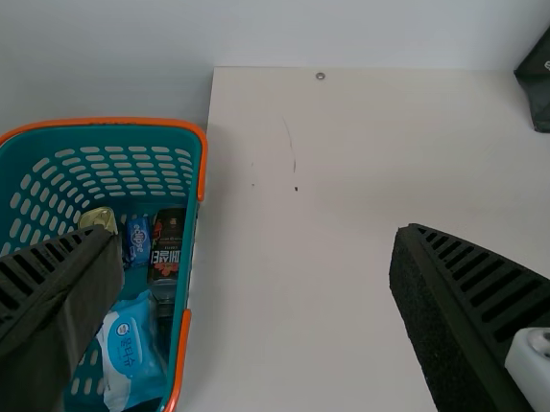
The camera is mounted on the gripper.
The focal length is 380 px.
The blue pack located at (139, 240) lies at a distance from the dark bottle located at (165, 249) of about 3 inches.
The depth at the spot at pixel (294, 237) is 19 inches.
Seen from the camera, the spot at pixel (129, 215) lies at a depth of 25 inches.
